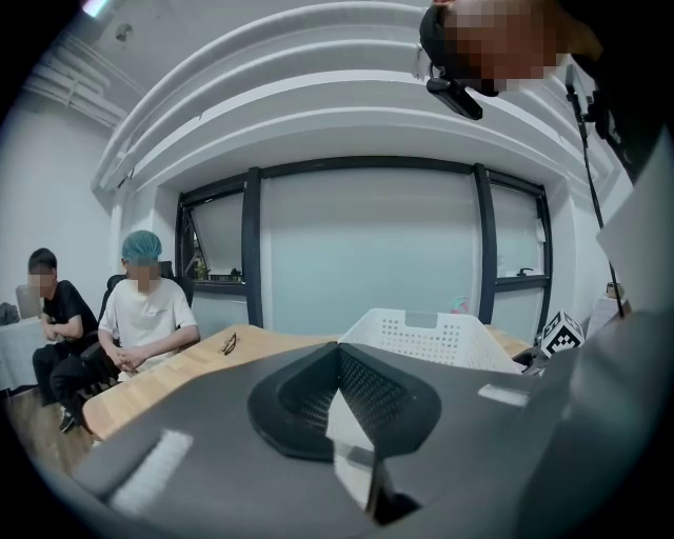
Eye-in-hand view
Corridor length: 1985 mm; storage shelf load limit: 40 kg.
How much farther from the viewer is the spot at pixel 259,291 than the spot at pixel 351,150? Something like 23.2 centimeters.
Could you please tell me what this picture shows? This is a fisheye view of a room where people are gathered around a wooden table, with a dark gripper in the foreground.
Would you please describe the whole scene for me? A wide-angle camera looks past a dark gripper towards a wooden table in a room with large dark-framed windows and pipes along the ceiling. Two people are seated on the left, and another person wearing a head-mounted device leans in at the upper right. A plastic basket and a cube with a black-and-white pattern are also in view.
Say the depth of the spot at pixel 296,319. The depth is 114.4 centimeters.
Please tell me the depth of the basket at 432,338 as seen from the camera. Estimated at 34.4 centimeters.
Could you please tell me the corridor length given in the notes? The corridor length is given as 1985 mm.
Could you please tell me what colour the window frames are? The window frames are black.
